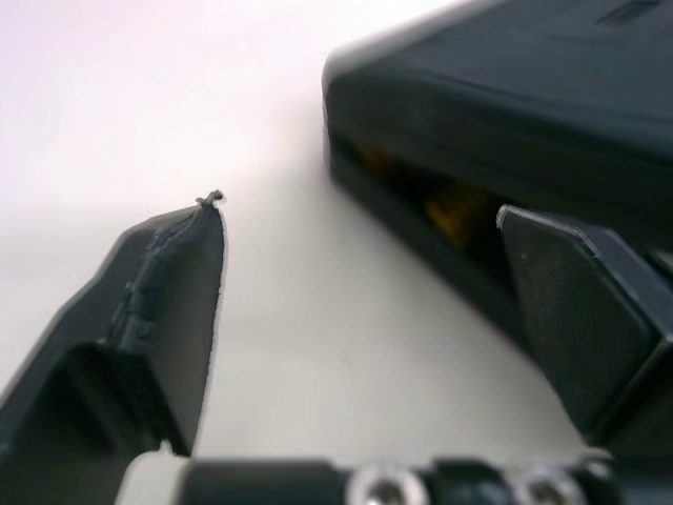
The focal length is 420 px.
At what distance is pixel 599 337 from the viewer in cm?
6.5

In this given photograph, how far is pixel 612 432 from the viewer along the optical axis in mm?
66

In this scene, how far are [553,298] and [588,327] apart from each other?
0.011 meters

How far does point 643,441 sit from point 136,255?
3.23 inches

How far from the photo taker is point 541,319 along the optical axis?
83 millimetres

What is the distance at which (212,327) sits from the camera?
0.086m

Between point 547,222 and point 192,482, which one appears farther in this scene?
point 547,222

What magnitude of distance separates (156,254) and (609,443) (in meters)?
0.079

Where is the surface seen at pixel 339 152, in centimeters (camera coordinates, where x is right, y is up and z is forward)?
(0.1, 5.3, 21.8)

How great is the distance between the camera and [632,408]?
62mm

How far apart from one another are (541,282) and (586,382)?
0.021m

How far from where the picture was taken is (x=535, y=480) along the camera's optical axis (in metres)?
0.056

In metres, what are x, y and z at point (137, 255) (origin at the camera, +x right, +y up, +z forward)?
(-0.031, 0.000, 0.065)

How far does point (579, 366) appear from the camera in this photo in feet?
0.233

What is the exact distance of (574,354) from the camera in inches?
2.84

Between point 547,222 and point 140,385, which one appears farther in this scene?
point 547,222

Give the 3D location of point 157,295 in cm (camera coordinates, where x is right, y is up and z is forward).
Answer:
(-2.6, -0.6, 6.0)

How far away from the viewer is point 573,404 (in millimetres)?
74

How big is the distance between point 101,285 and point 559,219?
0.264 feet

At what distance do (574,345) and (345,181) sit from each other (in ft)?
0.540
